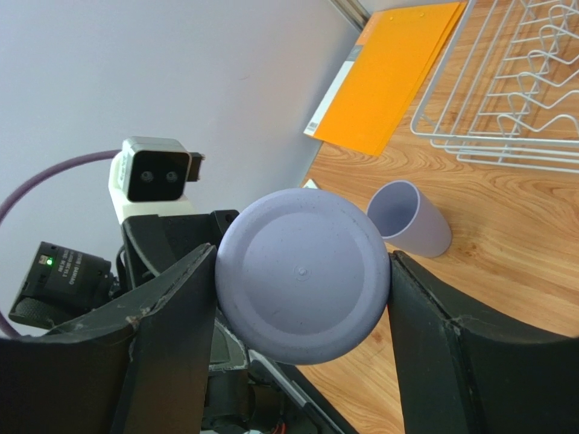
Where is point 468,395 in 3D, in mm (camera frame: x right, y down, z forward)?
(34, 34, 71)

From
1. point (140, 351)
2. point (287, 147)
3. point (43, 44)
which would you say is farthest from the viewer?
point (287, 147)

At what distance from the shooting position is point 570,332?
0.372 meters

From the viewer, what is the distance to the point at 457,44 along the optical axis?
2.129 ft

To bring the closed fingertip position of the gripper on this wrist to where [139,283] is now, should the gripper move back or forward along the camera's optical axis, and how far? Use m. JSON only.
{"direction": "forward", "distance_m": 0.094}

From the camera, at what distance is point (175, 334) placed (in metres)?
0.097

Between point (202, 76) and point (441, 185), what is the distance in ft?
1.601

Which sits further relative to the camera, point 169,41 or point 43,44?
point 169,41

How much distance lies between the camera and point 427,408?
0.316 ft

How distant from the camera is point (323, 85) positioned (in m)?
0.897

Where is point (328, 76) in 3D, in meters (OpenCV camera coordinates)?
(0.091, -0.327, 0.897)

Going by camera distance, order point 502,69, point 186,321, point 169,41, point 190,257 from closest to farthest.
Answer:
point 186,321 < point 190,257 < point 502,69 < point 169,41

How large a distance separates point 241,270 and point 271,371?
0.569m

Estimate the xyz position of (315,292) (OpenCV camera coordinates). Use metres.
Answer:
(0.009, 0.025, 0.127)

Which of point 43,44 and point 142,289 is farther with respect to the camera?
point 43,44

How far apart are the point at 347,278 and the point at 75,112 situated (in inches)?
26.84

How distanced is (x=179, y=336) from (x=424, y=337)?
0.205 ft

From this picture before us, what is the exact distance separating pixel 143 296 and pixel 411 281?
0.073 metres

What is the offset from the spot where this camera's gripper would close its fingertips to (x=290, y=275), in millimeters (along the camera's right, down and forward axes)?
(-5, 3, -21)

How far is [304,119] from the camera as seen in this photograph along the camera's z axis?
35.09 inches

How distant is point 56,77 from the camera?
63.4 centimetres

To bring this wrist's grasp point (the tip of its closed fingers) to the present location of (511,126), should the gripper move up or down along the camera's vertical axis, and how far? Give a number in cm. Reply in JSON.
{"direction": "up", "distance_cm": 13.9}

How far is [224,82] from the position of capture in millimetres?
776

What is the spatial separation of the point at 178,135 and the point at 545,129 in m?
0.607

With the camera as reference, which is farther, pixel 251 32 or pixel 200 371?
pixel 251 32

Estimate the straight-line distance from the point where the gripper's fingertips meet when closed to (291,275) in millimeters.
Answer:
21

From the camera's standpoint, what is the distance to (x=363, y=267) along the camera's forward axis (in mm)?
127
